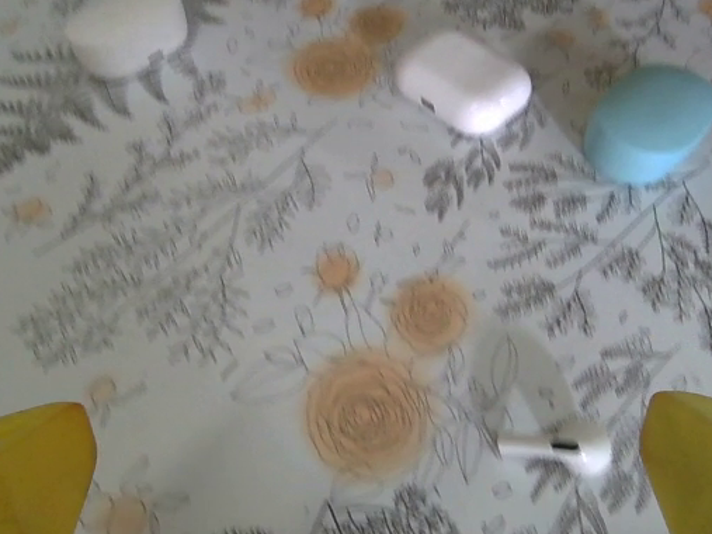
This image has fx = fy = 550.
On screen, must the white earbud move down or up to reach the round white case seen at x=128, y=25?
A) up
B) down
A
Thinking about the round white case seen at x=128, y=25, would the white earbud need to go farther away from the camera or closer to the camera to end up in the same spot?
A) closer
B) farther
B
which way does the round white case seen at x=128, y=25 move in the image to get to the blue case seen at x=649, y=121, up or down?
A) up
B) down
B
